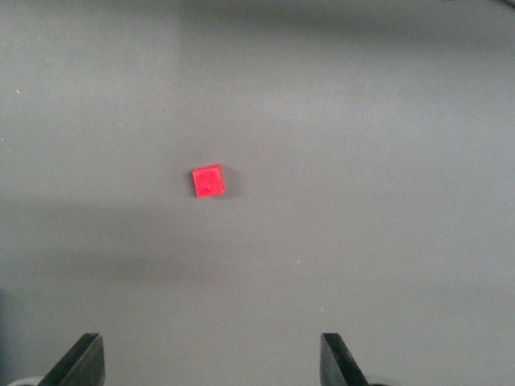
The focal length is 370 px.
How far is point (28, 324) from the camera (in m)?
0.581
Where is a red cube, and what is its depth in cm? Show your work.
Pixel: (208, 177)
Endpoints: (205, 166), (211, 195)
Size in the image = sqrt((211 - 205)**2 + (195 - 166)**2) = 30 px
Actual size ~ 4.0 cm
Distance from the camera = focal length * actual size / size in the image = 370 * 4.0 / 30 = 49.3 cm
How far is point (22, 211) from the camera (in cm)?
53.7
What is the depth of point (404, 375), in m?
0.599
